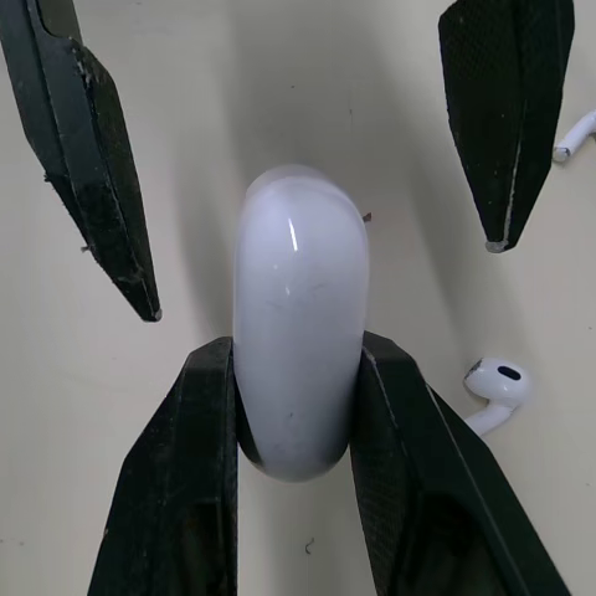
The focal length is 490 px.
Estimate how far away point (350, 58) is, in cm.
20.4
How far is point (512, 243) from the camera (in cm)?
9.7
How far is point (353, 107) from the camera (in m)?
0.197
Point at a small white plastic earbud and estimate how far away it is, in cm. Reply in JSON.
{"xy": [496, 379], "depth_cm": 15.4}
